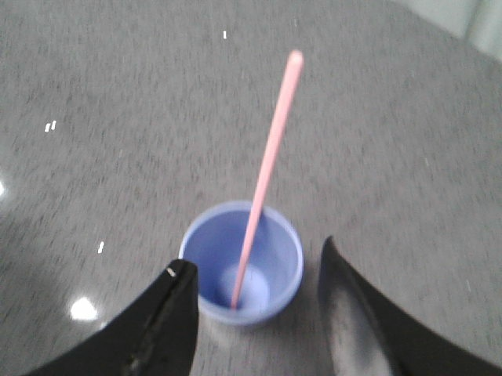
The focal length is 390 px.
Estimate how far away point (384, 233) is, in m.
0.37
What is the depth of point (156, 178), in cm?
38.9
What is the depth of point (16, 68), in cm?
45.4
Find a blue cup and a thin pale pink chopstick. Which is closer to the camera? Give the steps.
Blue cup: at (212, 244), depth ≈ 28.4 cm
Thin pale pink chopstick: at (295, 60), depth ≈ 17.4 cm
Compare the depths: 17.4 < 28.4
Closer to the camera: thin pale pink chopstick
